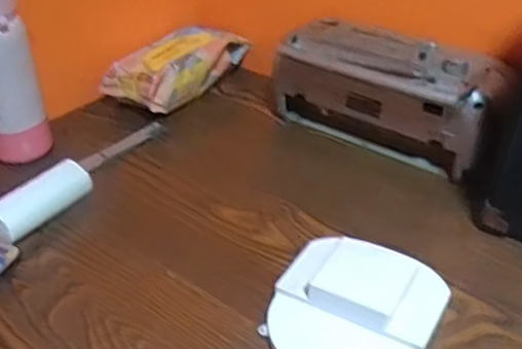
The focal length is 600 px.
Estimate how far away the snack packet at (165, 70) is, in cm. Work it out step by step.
Opposite edges: (119, 99), (240, 36)
Real size ≈ 18.1 cm
Size in pixels = √((240 − 119)² + (99 − 36)²) = 136 px
Depth = focal length × real size ÷ size in pixels = 600 × 18.1 ÷ 136 = 79.9 cm
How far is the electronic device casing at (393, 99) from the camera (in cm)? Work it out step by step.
Opposite edges: (278, 47), (483, 123)
Real size ≈ 24.0 cm
Size in pixels = √((483 − 278)² + (123 − 47)²) = 219 px
Depth = focal length × real size ÷ size in pixels = 600 × 24.0 ÷ 219 = 65.8 cm
